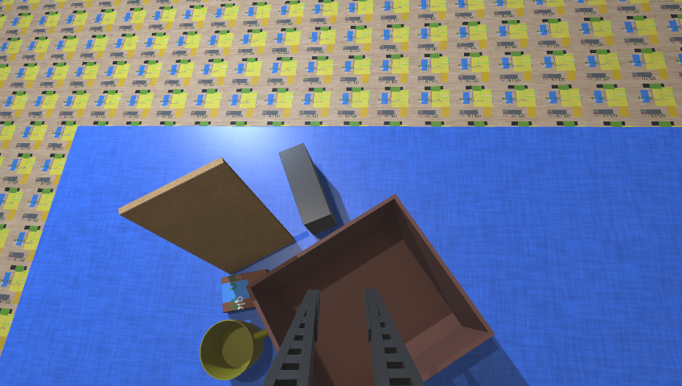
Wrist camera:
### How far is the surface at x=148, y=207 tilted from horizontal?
80 deg

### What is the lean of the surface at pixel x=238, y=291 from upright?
90 deg

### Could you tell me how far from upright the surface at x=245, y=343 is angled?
90 deg

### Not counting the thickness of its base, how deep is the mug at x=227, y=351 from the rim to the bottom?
6 centimetres

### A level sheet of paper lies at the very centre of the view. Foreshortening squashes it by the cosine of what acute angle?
19 deg

